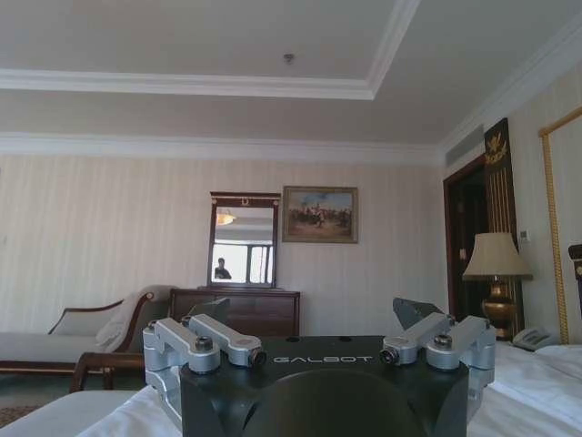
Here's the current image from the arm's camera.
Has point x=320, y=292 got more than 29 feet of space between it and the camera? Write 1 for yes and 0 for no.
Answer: 0
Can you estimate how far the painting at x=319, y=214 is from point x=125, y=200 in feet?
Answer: roughly 7 feet
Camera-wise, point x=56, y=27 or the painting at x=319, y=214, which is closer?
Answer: Going with point x=56, y=27.
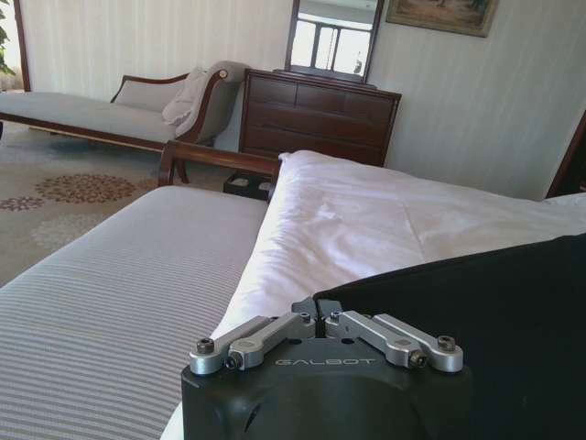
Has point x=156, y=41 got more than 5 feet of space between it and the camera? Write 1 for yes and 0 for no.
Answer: 1
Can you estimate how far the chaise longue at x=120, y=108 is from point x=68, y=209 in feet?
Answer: roughly 4 feet
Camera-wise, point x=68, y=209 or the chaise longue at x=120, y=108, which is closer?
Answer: Going with point x=68, y=209.
